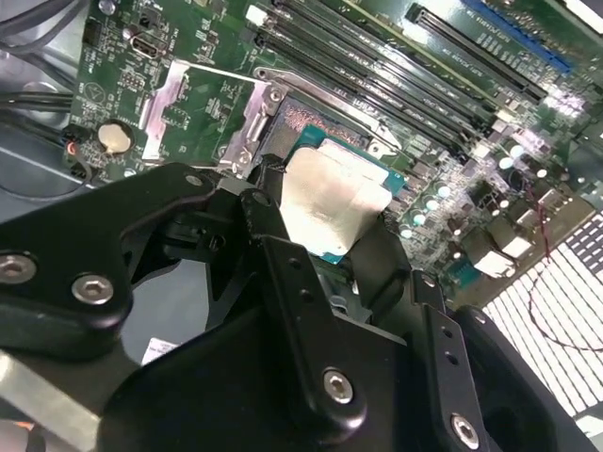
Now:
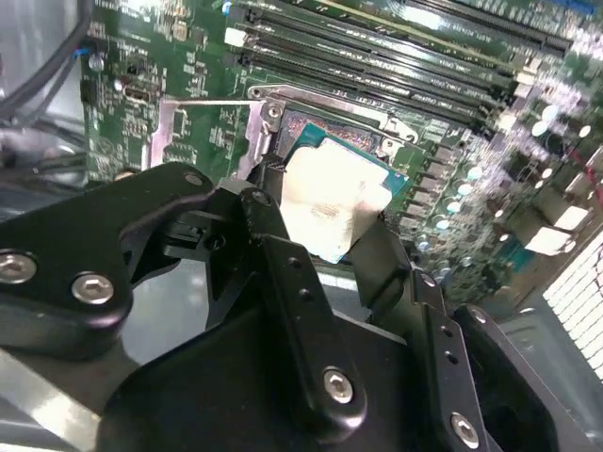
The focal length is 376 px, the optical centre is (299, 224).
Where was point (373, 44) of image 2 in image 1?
[380, 54]
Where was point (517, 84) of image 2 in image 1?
[496, 119]
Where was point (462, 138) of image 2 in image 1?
[439, 158]
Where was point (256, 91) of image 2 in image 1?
[262, 72]
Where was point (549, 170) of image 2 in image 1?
[506, 202]
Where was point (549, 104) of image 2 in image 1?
[517, 144]
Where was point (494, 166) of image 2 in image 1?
[461, 189]
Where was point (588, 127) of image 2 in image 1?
[544, 171]
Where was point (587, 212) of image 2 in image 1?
[530, 244]
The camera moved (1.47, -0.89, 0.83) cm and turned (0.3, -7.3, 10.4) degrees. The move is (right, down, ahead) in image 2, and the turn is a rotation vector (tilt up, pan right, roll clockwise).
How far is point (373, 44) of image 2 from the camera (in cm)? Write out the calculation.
In image 1: (380, 54)
Lens distortion: small
With the camera's turn undone = (380, 54) rotated by (-0.3, 7.3, -10.4) degrees = (398, 35)
Shift in x = 398 − 373 = 25 px
Pixels from centre = 398 − 299 = 99 px
Depth = (focal length × move right − pixels from centre × move ahead) / shift = (376 × 1.47 − 99 × 0.83) / 25 = (552.72 − 82.17) / 25 = 470.55 / 25 = 18.8 cm
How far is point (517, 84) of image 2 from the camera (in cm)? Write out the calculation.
In image 1: (496, 119)
Lens distortion: small
With the camera's turn undone = (496, 119) rotated by (-0.3, 7.3, -10.4) degrees = (536, 72)
Shift in x = 536 − 517 = 19 px
Pixels from centre = 536 − 299 = 237 px
Depth = (focal length × move right − pixels from centre × move ahead) / shift = (376 × 1.47 − 237 × 0.83) / 19 = (552.72 − 196.71) / 19 = 356.01 / 19 = 18.7 cm
